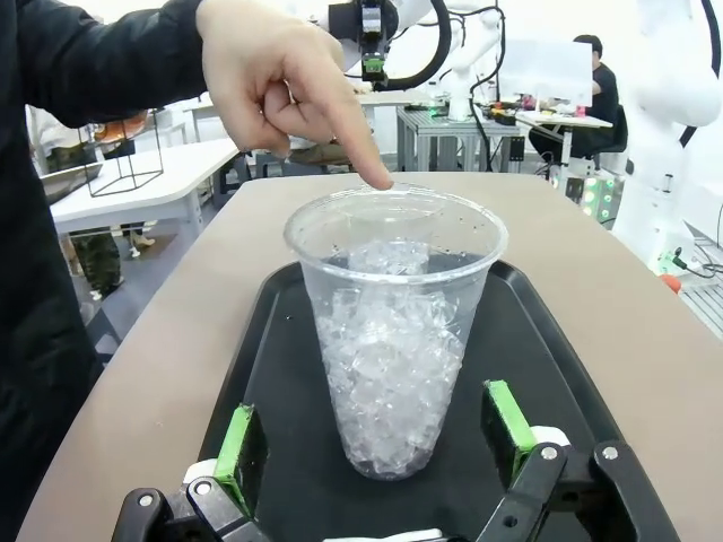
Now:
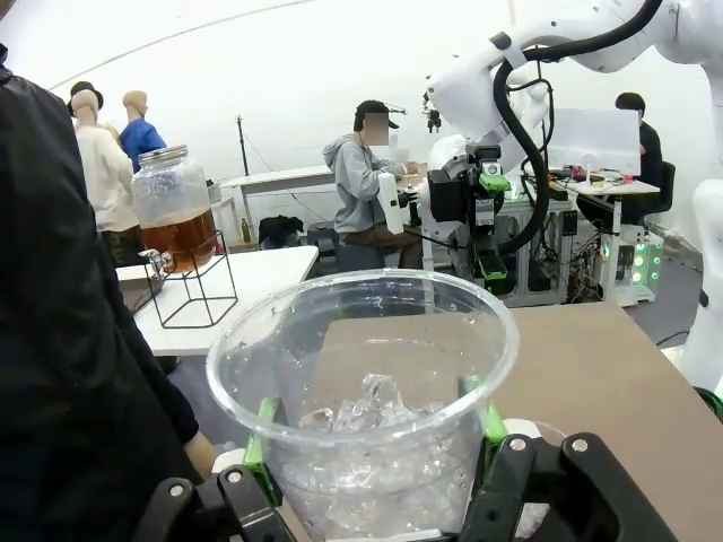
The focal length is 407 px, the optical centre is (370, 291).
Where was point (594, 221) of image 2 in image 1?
[544, 154]
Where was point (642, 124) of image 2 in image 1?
[599, 64]
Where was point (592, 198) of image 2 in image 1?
[543, 130]
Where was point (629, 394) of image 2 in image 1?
[542, 232]
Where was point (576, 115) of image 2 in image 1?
[530, 46]
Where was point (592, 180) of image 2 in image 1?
[542, 109]
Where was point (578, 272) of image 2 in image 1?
hidden
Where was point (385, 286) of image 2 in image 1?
moved
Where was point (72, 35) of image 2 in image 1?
out of view
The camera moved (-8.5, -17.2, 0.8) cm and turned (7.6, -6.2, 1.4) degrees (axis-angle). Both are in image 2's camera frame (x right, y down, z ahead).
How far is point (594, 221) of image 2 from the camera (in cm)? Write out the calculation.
In image 1: (544, 154)
Lens distortion: too large to triangulate
Depth by eye ≈ 249.6 cm
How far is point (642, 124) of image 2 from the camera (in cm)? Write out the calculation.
In image 1: (599, 64)
Lens distortion: too large to triangulate
Depth by eye ≈ 227.7 cm
